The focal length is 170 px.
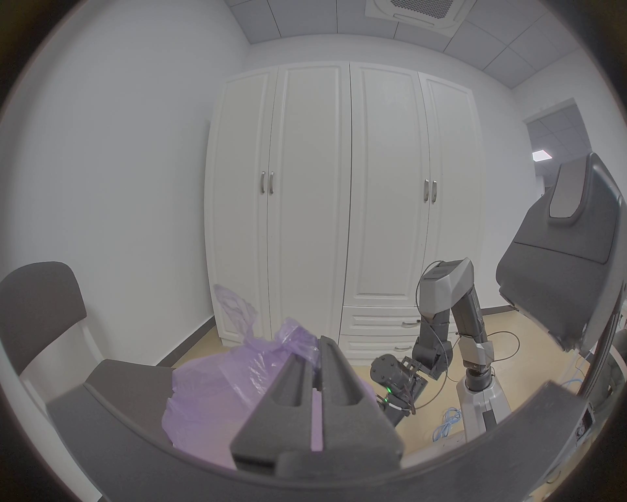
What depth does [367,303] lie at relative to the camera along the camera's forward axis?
829mm

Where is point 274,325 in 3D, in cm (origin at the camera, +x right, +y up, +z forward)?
(-21.8, -42.7, 91.3)

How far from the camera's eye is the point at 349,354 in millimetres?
896

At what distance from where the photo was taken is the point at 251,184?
0.786m

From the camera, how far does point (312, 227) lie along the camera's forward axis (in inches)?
31.14

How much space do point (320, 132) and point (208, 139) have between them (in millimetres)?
635

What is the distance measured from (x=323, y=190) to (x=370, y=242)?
12.89 inches

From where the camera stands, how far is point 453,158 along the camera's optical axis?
645 millimetres

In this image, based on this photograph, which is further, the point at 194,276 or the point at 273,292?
the point at 194,276

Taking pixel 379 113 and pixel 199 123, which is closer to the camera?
pixel 379 113

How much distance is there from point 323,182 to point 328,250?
12.58 inches

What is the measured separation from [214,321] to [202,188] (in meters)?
1.065

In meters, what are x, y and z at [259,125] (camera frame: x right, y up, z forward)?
(-0.274, 0.652, 0.723)

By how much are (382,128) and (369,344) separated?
3.773 feet

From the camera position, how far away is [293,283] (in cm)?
85.4

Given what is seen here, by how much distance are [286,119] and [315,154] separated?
247mm

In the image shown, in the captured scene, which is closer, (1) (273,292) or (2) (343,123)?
(2) (343,123)

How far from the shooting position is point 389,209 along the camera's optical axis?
73.7 cm

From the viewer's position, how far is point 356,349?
0.888 m

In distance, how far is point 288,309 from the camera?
88.5cm

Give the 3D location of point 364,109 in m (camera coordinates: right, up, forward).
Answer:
(0.256, 0.692, 0.654)
